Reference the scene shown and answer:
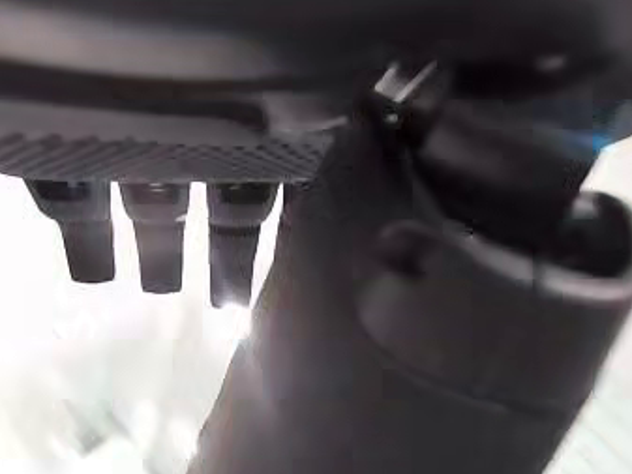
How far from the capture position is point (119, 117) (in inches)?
2.09

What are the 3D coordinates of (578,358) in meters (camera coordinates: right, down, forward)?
(0.022, 0.011, 0.050)

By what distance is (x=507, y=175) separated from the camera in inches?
1.92

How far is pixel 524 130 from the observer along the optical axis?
0.048 meters

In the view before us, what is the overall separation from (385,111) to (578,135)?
0.58 inches

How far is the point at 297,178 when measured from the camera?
0.263 feet

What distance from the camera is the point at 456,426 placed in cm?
5.4

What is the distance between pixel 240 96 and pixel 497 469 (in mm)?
42

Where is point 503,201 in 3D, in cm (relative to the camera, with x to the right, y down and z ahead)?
(1.5, -0.3, 4.9)

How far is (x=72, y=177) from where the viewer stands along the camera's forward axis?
0.075 meters

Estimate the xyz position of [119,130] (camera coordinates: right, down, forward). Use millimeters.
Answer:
(-20, -11, 57)

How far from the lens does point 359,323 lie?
0.052 meters

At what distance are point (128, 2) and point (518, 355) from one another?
0.041 metres

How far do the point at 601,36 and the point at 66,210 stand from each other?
12.4cm

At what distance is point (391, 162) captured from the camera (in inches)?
2.03

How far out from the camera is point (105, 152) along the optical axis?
0.216ft
